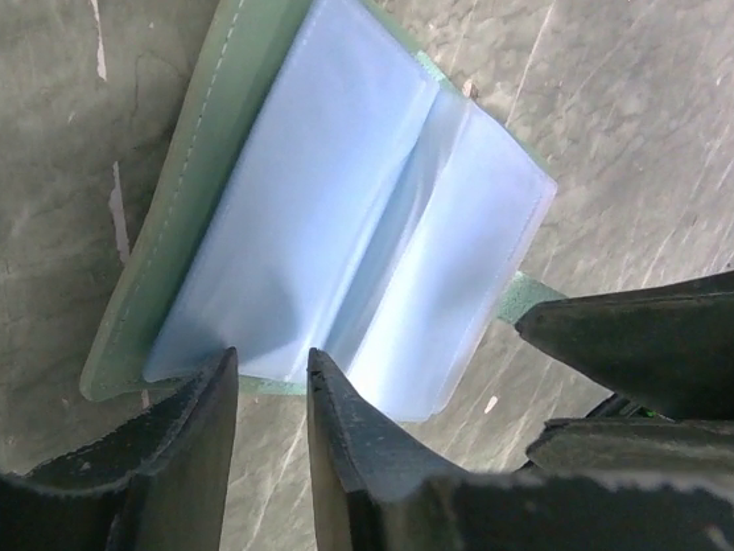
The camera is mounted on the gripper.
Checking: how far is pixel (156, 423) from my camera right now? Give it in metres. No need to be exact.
Maybe 0.09 m.
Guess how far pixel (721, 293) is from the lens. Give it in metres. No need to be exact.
Around 0.18 m.
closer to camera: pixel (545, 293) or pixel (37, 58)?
Closer: pixel (37, 58)
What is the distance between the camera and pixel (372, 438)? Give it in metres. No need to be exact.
0.09 m.
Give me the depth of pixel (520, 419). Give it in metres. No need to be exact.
Pixel (520, 419) sits about 0.32 m away.
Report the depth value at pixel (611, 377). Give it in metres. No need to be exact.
The depth is 0.20 m.
